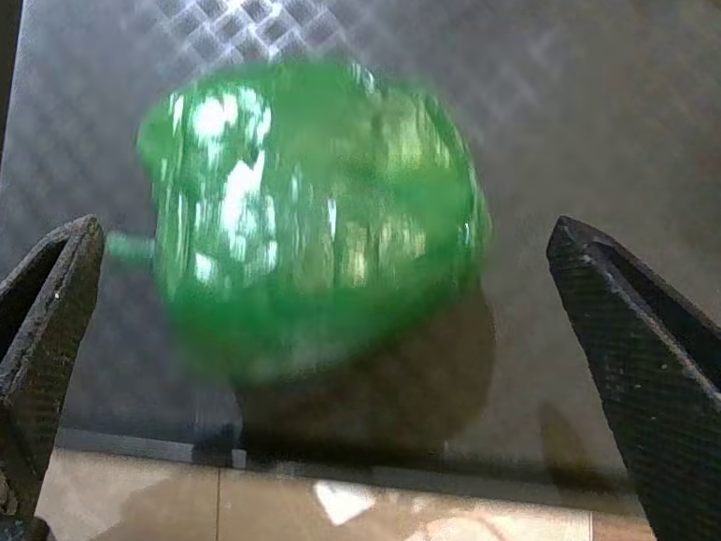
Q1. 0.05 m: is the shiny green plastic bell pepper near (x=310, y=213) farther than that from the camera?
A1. Yes

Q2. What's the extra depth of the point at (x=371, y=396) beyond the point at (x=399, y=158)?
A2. Close to 0.053 m.

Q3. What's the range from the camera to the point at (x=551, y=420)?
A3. It's about 0.191 m away.

